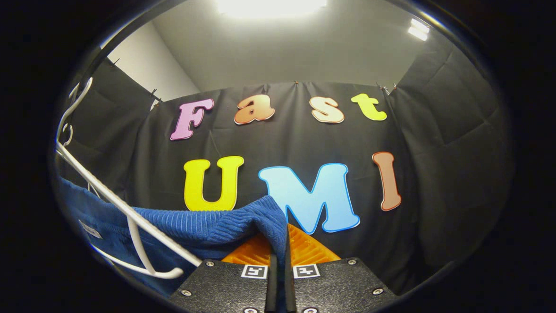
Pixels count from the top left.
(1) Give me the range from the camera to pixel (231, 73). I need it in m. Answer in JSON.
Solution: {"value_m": 1.917}
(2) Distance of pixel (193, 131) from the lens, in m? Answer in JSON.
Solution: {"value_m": 0.734}
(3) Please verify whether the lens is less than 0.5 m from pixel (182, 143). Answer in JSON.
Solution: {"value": false}
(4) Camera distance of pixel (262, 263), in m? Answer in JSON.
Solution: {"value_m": 0.076}
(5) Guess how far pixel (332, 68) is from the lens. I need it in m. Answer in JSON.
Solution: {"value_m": 1.821}
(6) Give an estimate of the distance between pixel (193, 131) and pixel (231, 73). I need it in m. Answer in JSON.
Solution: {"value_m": 1.757}
